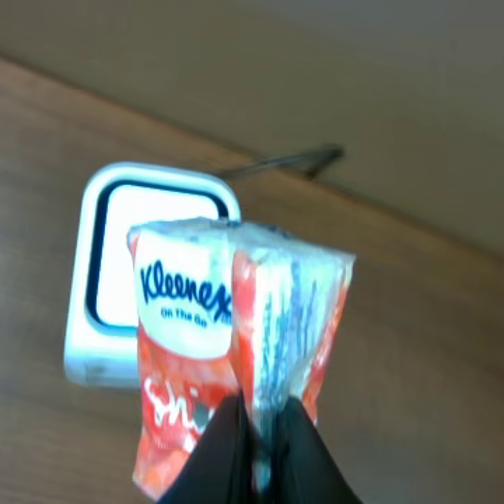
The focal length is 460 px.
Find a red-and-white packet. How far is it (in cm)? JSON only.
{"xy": [241, 287], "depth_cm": 9.0}
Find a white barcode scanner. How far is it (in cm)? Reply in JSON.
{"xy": [137, 193], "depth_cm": 25.0}
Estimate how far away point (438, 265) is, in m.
0.404
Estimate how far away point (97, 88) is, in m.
0.353
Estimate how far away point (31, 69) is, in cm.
34.9
